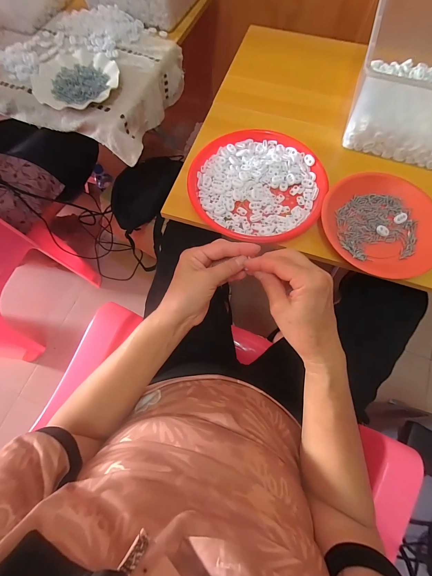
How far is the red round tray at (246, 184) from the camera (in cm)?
47.6
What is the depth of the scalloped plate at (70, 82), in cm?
58.1
